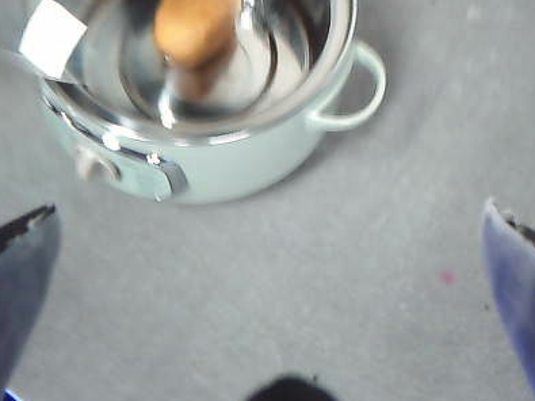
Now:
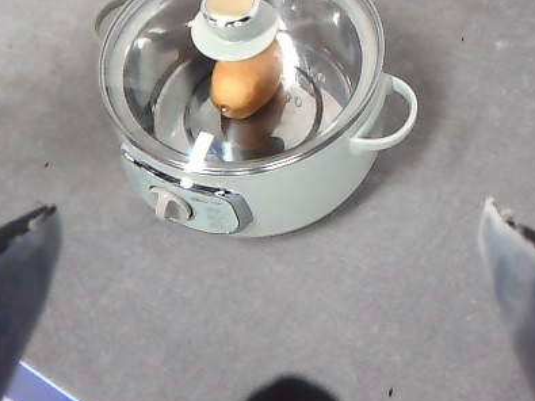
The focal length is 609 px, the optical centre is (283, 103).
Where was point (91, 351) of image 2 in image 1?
out of view
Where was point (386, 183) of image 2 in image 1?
[335, 153]
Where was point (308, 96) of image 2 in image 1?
[262, 48]
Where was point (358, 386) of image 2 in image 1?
[281, 369]
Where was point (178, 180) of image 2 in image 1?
[105, 141]
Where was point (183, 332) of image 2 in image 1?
[98, 297]
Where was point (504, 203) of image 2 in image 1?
[454, 188]
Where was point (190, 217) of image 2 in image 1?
[117, 179]
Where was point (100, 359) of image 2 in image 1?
hidden
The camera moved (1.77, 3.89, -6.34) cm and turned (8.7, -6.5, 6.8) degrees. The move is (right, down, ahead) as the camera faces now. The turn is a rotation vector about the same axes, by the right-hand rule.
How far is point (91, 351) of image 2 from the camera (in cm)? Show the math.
In image 1: out of view, so can't triangulate
Depth: about 51.3 cm
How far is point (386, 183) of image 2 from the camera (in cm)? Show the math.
In image 1: (335, 153)
Lens distortion: small
With the camera's turn undone = (335, 153) rotated by (-8.7, 6.5, -6.8) degrees = (419, 239)
Shift in y = 239 - 183 = 56 px
Pixels from centre = 239 - 103 = 136 px
Depth = (focal length * move down - pixels from centre * move ahead) / shift = (609 * 3.89 - 136 * (-6.34)) / 56 = (2369.01 - (-862.24)) / 56 = 3231.25 / 56 = 57.7 cm
